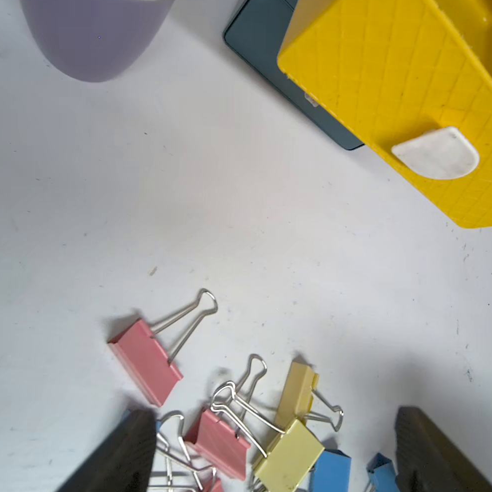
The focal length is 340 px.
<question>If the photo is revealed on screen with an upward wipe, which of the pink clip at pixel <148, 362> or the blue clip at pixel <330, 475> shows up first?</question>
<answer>the blue clip</answer>
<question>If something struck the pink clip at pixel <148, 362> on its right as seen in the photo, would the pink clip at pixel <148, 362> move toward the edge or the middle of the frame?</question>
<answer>the edge</answer>
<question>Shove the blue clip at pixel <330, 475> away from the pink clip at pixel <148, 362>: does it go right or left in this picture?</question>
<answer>right</answer>
